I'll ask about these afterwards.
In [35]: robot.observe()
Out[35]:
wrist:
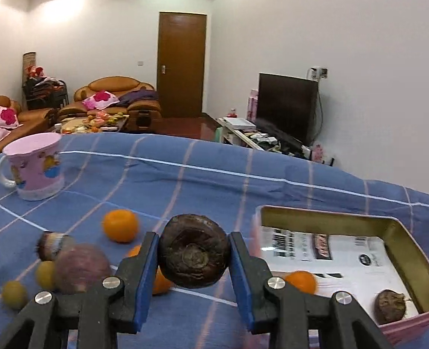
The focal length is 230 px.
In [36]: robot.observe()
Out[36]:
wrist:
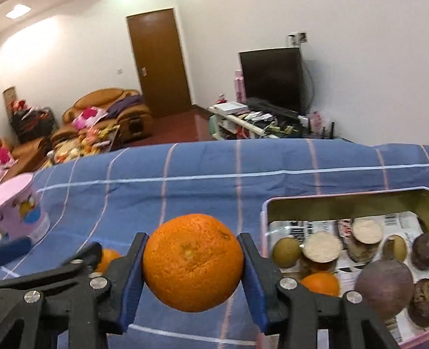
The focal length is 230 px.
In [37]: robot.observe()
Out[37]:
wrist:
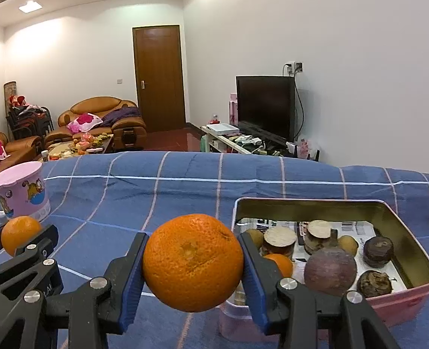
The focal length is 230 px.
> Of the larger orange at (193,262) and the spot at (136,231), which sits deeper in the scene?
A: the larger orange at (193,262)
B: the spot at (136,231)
B
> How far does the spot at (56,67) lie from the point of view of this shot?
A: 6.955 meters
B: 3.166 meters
B
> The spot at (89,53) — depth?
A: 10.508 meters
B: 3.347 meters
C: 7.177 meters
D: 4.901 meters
B
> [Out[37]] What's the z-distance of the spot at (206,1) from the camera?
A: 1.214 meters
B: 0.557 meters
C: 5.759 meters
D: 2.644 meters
D
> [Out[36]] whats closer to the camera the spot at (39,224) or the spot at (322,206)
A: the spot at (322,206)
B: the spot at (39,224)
A
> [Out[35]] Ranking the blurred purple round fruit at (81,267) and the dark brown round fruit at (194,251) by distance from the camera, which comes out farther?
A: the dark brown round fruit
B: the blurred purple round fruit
B
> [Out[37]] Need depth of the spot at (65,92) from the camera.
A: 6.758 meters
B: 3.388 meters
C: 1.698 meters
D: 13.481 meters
B
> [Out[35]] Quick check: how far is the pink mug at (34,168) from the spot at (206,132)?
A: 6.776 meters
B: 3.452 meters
B
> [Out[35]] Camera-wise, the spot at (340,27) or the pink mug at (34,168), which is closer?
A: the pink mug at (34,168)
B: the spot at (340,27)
A
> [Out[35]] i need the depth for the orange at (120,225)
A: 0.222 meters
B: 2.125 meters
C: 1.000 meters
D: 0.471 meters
A
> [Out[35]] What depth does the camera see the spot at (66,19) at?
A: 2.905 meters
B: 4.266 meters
A
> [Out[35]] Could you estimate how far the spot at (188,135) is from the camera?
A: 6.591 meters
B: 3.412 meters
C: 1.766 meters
B
